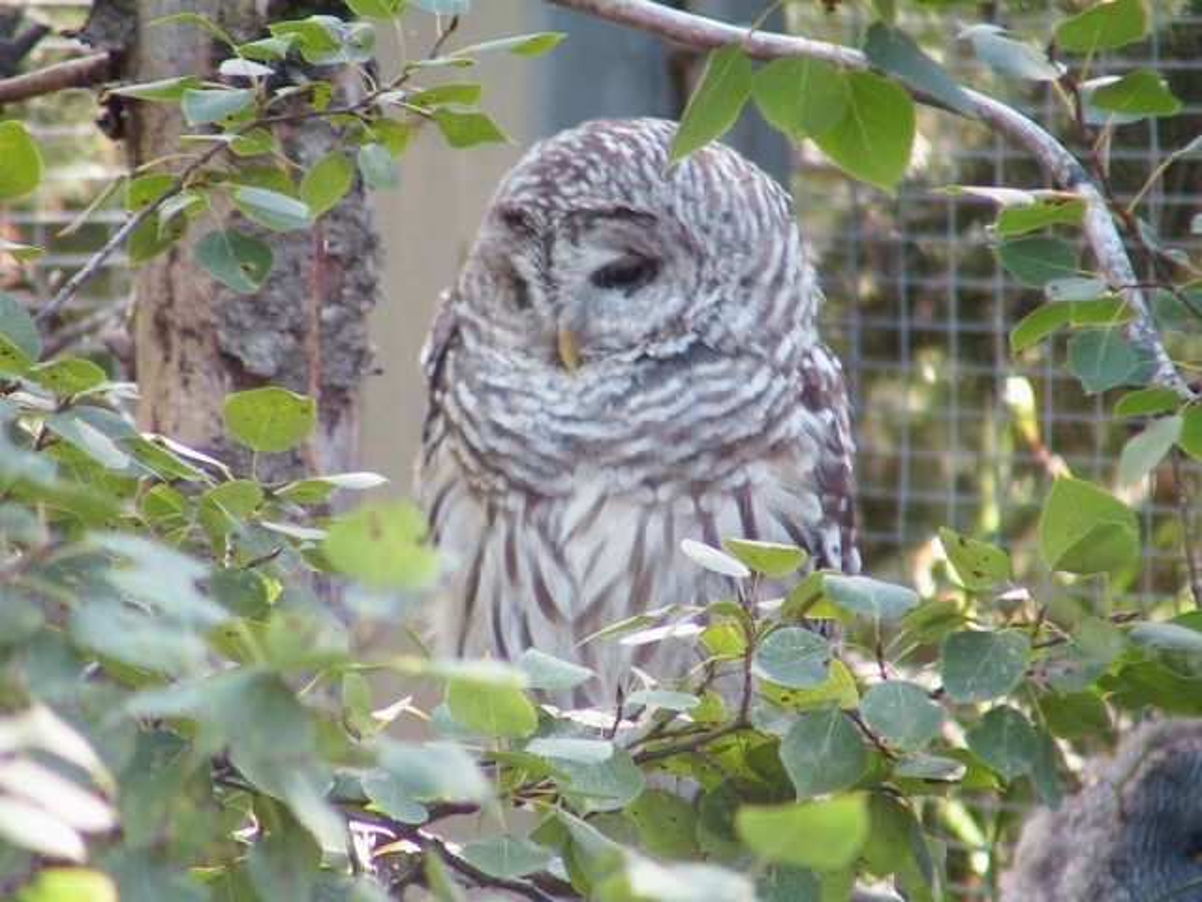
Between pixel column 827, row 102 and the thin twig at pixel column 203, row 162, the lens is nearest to pixel column 827, row 102.
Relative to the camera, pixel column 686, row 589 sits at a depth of 139cm.
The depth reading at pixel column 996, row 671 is 86cm.
